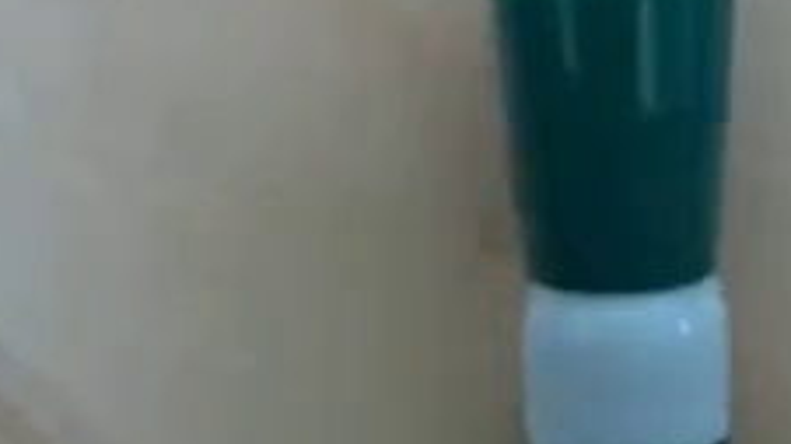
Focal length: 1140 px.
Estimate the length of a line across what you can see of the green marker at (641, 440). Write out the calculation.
Real size ≈ 1.6 cm
Edges: (530, 440), (726, 440)
Apparent size = 726 - 530 = 196 px
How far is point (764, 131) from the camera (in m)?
0.095
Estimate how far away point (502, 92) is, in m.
0.088
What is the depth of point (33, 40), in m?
0.093
